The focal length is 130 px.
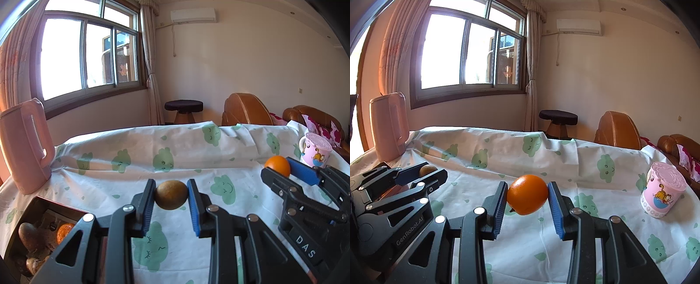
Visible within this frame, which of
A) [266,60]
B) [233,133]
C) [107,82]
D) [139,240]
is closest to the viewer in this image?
[139,240]

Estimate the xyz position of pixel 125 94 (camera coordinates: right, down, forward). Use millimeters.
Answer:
(-611, -734, 1595)

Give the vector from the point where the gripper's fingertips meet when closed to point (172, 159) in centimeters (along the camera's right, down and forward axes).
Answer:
(0.2, -1.4, 14.9)

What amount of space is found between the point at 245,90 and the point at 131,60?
2007 millimetres

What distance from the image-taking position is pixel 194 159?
0.900ft

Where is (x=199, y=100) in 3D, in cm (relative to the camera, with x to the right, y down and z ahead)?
(50.6, -88.1, 223.6)

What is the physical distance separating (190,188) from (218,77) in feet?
7.87

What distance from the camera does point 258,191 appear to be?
194 mm

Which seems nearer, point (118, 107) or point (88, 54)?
point (88, 54)

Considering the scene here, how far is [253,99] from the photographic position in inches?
42.70

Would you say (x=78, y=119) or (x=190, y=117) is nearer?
(x=78, y=119)

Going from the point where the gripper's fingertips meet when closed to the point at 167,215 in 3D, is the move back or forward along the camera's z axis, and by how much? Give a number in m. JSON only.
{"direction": "forward", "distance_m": 0.046}

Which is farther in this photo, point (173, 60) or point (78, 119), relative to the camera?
point (173, 60)

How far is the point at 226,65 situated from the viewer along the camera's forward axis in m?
1.83

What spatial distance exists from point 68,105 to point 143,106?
4.294ft

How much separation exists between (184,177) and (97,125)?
131.0cm

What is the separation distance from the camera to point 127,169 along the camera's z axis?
25.5 centimetres

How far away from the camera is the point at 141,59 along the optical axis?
1.80 meters

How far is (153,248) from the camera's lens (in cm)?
12.9

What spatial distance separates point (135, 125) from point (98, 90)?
81.4cm

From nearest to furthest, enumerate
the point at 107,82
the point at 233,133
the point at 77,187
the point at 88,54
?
the point at 77,187 → the point at 233,133 → the point at 88,54 → the point at 107,82

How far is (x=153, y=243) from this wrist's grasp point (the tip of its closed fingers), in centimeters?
8.5

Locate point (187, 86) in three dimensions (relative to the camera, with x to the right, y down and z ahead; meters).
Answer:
(0.286, -1.114, 2.181)

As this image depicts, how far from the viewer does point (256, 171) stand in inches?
9.51

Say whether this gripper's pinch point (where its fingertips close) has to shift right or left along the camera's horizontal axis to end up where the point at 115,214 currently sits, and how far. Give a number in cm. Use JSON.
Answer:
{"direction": "left", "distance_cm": 3.3}

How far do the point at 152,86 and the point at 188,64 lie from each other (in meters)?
0.77

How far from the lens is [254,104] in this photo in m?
1.04
